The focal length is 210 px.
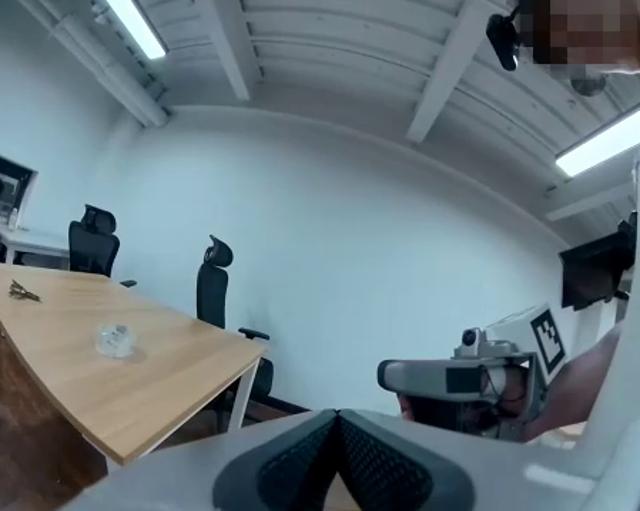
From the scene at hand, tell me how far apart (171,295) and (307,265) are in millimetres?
1280

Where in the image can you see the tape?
(117, 342)

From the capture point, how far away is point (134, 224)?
189.0cm

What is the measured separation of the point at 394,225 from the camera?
182.4cm

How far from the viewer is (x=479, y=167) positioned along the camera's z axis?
1.817 meters

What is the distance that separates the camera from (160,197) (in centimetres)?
193.7

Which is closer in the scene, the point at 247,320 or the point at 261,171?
the point at 247,320

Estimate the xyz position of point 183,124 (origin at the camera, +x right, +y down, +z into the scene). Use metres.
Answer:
(-1.521, -1.538, 2.121)

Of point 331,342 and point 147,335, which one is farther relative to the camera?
point 331,342

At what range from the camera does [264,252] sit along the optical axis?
1.795 metres

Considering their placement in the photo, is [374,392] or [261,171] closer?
[374,392]

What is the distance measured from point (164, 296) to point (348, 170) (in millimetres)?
2037

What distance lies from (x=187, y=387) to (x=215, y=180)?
1.980 m

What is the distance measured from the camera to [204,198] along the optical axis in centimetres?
191.3

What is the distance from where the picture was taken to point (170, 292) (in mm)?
1746

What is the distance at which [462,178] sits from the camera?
6.082 feet

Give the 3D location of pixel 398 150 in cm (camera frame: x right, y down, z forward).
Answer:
(71.2, -100.7, 190.9)

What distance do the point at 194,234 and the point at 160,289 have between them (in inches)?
24.23
